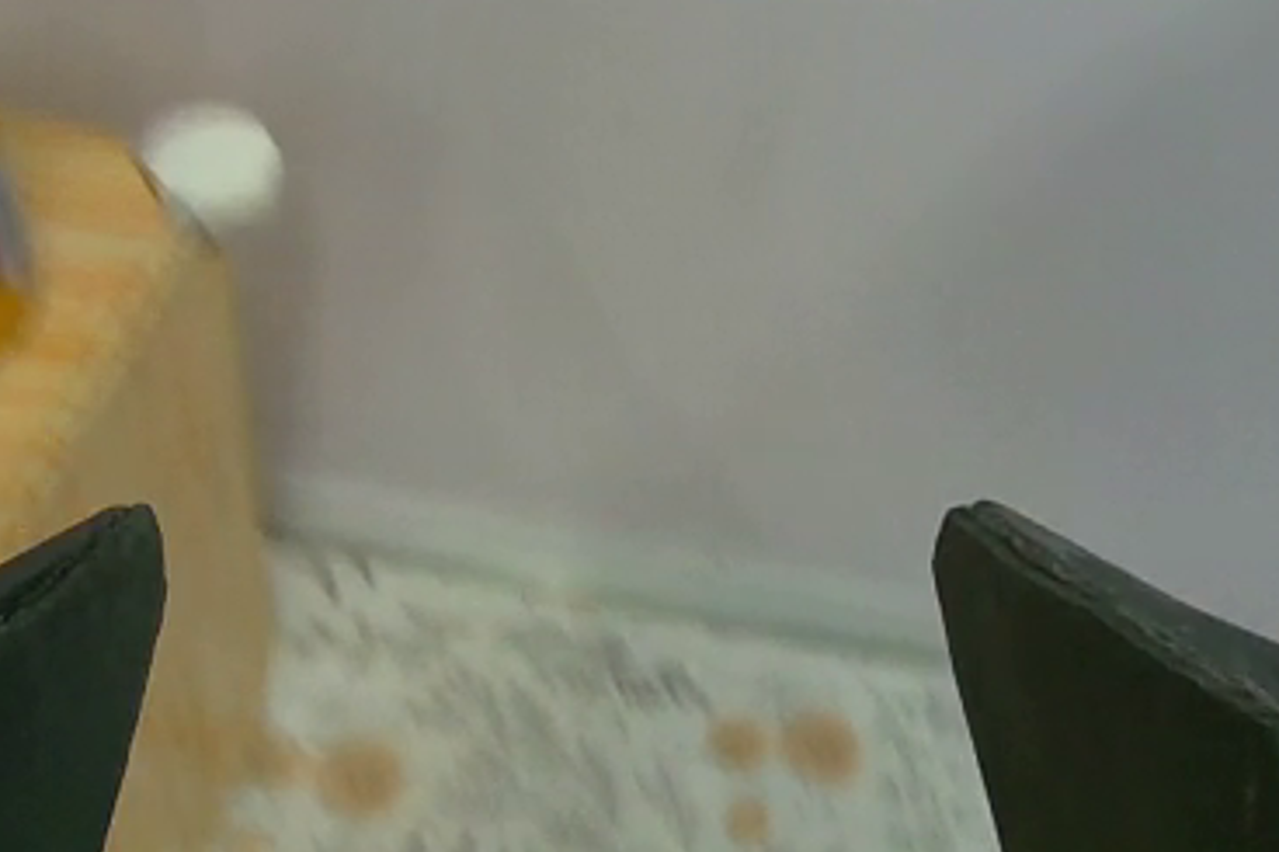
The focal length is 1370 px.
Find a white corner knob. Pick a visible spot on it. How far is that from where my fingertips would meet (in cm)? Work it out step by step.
Where the fingertips would meet: pixel (551, 523), depth ~ 14.9 cm
White corner knob: pixel (210, 161), depth ~ 38.5 cm
Ahead = object depth - fingertip depth = 38.5 - 14.9 = 23.6 cm
Right of the fingertips ~ -9.8 cm
Down from the fingertips ~ -7.3 cm
Total distance = sqrt(ahead**2 + right**2 + down**2) = sqrt(23.6**2 + (-9.8)**2 + (-7.3)**2) = 26.6 cm
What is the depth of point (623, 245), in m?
0.555
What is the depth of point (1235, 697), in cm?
8.7
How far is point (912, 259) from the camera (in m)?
0.541
